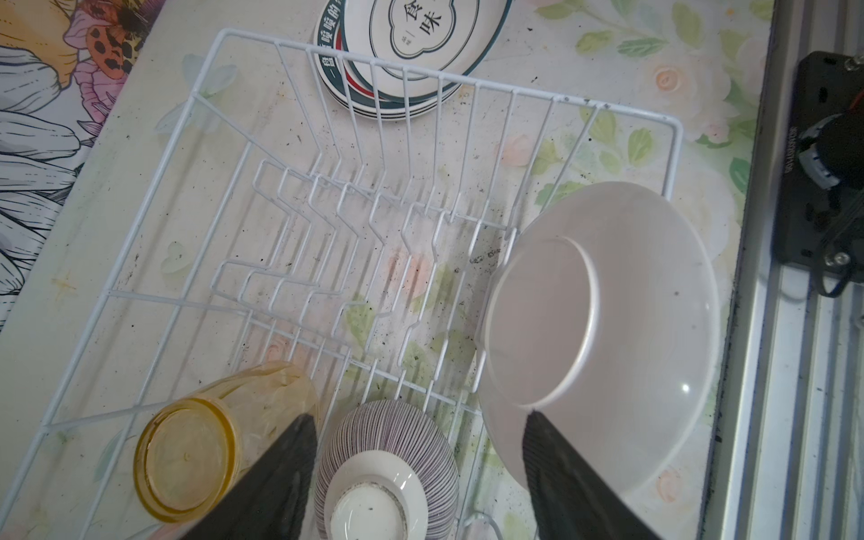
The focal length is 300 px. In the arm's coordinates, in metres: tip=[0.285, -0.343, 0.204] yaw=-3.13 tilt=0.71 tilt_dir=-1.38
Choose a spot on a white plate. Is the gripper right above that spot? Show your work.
White plate: at (608, 327)
Where the gripper would land: (448, 369)
Error right in the picture ~ 0.080 m
Error up in the picture ~ 0.031 m
Picture right, in the arm's axes = (cos(yaw), sin(yaw)) = (cos(-3.13), sin(-3.13)) = (-1.000, -0.012)
Picture up, in the arm's axes = (-sin(yaw), cos(yaw)) = (0.012, -1.000)
Move = error right * picture right + error up * picture up = 0.080 * (-1.000, -0.012) + 0.031 * (0.012, -1.000) = (-0.080, -0.032) m
Goal = tip + move = (0.285, -0.343) + (-0.080, -0.032) = (0.205, -0.375) m
Length of the move = sqrt((-0.080)**2 + (-0.032)**2) = 0.086 m
Lined up (within 0.02 m)? 0.086 >= 0.02, so no
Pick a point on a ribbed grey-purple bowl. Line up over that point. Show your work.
Ribbed grey-purple bowl: at (388, 449)
Where the gripper would land: (448, 369)
Error right in the picture ~ -0.038 m
Error up in the picture ~ -0.043 m
Picture right, in the arm's axes = (cos(yaw), sin(yaw)) = (cos(-3.13), sin(-3.13)) = (-1.000, -0.012)
Picture up, in the arm's axes = (-sin(yaw), cos(yaw)) = (0.012, -1.000)
Move = error right * picture right + error up * picture up = -0.038 * (-1.000, -0.012) + (-0.043) * (0.012, -1.000) = (0.037, 0.043) m
Goal = tip + move = (0.285, -0.343) + (0.037, 0.043) = (0.322, -0.300) m
Length of the move = sqrt(0.037**2 + 0.043**2) = 0.057 m
Lined up already (within 0.02 m)? 0.057 >= 0.02, so no
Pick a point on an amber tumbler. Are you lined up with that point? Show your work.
Amber tumbler: at (187, 458)
Where the gripper would land: (448, 369)
Error right in the picture ~ -0.147 m
Error up in the picture ~ -0.037 m
Picture right, in the arm's axes = (cos(yaw), sin(yaw)) = (cos(-3.13), sin(-3.13)) = (-1.000, -0.012)
Picture up, in the arm's axes = (-sin(yaw), cos(yaw)) = (0.012, -1.000)
Move = error right * picture right + error up * picture up = -0.147 * (-1.000, -0.012) + (-0.037) * (0.012, -1.000) = (0.147, 0.039) m
Goal = tip + move = (0.285, -0.343) + (0.147, 0.039) = (0.432, -0.304) m
Length of the move = sqrt(0.147**2 + 0.039**2) = 0.152 m
Lined up (within 0.02 m)? 0.152 >= 0.02, so no
